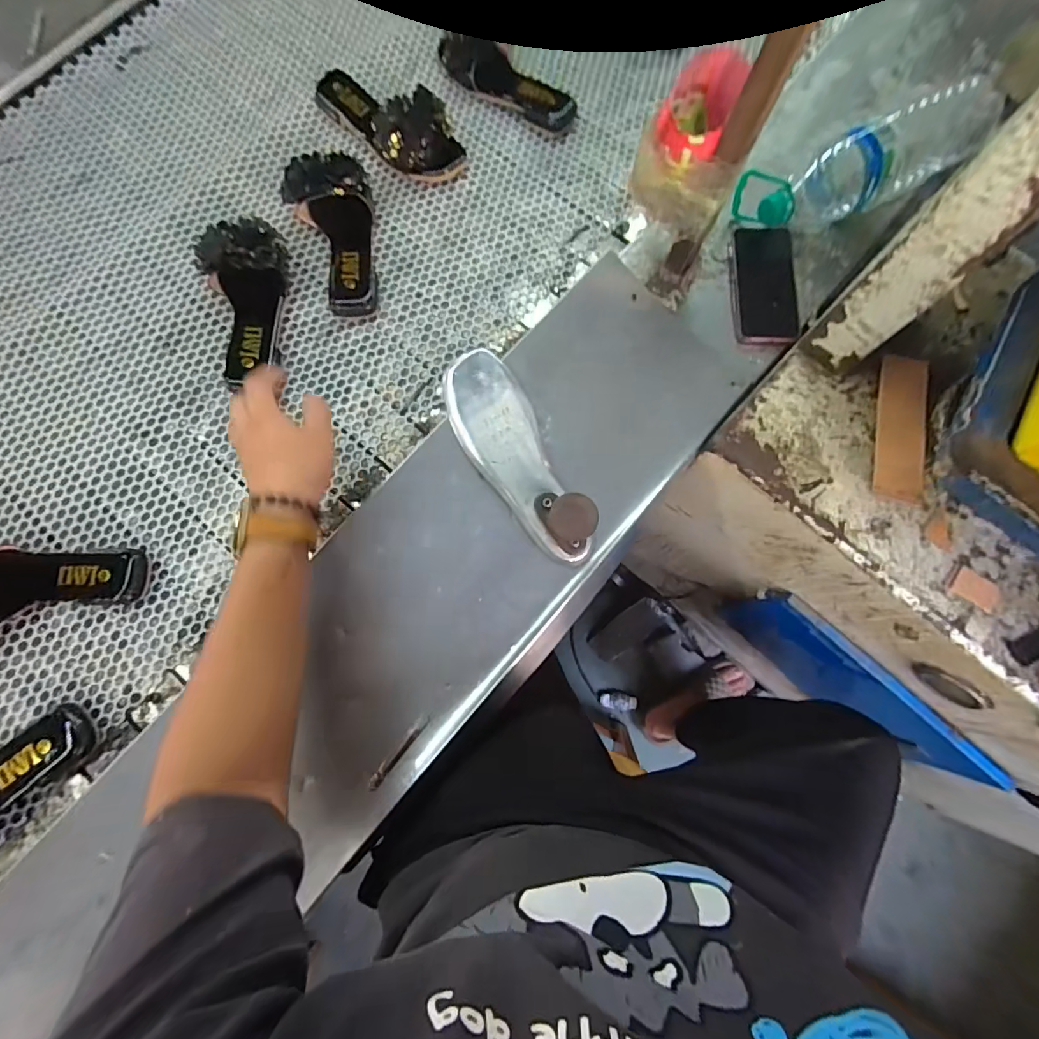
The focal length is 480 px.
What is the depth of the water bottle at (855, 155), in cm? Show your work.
Endpoints: (730, 222), (1002, 107)
Real size ≈ 38.0 cm
Size in pixels = √((1002 - 730)² + (222 - 107)²) = 295 px
Depth = focal length × real size / size in pixels = 480 × 38.0 / 295 = 61.8 cm
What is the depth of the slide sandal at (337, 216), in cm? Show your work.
Endpoints: (301, 154), (371, 314)
Real size ≈ 22.8 cm
Size in pixels = √((371 - 301)² + (314 - 154)²) = 175 px
Depth = focal length × real size / size in pixels = 480 × 22.8 / 175 = 62.5 cm
